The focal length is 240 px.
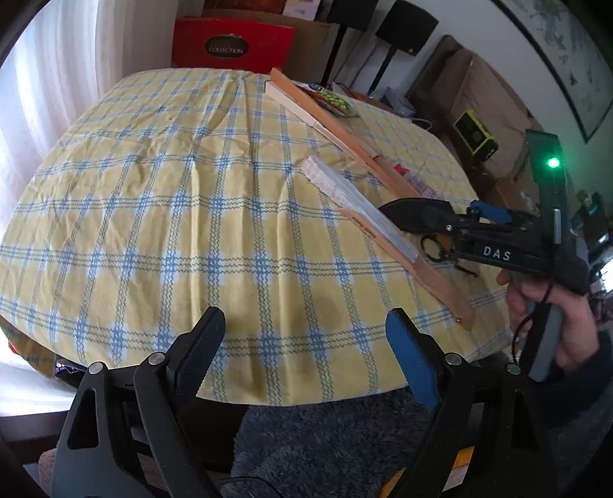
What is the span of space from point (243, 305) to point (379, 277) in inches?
3.88

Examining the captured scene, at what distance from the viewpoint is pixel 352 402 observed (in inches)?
5.92

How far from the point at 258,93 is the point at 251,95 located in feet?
0.04

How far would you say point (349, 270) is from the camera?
0.535 feet

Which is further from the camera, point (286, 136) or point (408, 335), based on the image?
point (286, 136)

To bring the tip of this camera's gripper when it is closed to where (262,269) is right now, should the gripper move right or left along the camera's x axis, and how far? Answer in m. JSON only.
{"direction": "left", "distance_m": 0.025}

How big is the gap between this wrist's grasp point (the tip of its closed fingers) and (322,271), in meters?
0.03

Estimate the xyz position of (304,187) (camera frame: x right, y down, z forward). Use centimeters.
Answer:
(0.0, -4.8, 19.1)

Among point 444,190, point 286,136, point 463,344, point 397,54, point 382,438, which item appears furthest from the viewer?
point 397,54

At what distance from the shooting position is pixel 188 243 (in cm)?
13.5

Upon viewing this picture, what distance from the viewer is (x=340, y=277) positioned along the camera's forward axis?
158 millimetres

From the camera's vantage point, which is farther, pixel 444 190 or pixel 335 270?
pixel 444 190

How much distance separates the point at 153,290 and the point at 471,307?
0.855 ft

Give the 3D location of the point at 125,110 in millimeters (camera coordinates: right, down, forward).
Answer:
(-215, -162, 186)

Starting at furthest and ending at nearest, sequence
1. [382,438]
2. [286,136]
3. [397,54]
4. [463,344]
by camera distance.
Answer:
[397,54] → [286,136] → [463,344] → [382,438]

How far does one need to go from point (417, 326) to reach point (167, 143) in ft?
0.85

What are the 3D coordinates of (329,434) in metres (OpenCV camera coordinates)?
(0.019, 0.145, 0.139)

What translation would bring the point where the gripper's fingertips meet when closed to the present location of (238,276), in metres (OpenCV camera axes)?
(-0.038, -0.017, 0.003)

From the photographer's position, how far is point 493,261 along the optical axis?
12.4cm

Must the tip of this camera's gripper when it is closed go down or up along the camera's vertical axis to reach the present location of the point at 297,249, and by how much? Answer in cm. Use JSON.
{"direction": "up", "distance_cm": 3.3}

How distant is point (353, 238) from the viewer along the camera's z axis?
0.589 feet

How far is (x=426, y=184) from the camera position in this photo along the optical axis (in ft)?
0.87

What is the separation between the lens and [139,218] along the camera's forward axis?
0.437ft

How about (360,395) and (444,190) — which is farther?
(444,190)

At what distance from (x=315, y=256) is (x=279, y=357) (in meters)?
0.07

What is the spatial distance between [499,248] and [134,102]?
399 mm

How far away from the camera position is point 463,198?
0.941 feet
